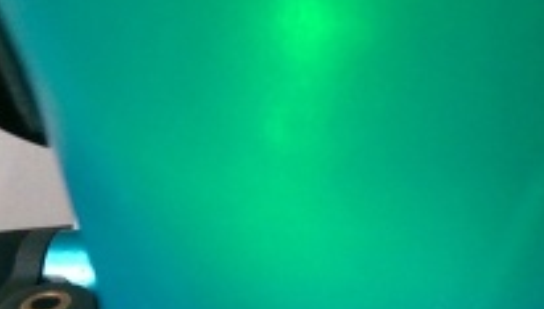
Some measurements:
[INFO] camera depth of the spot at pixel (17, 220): 997 mm
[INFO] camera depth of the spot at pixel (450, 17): 38 mm
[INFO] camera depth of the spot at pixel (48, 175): 1074 mm
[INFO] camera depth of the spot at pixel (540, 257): 47 mm
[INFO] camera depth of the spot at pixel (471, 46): 39 mm
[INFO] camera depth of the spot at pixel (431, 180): 44 mm
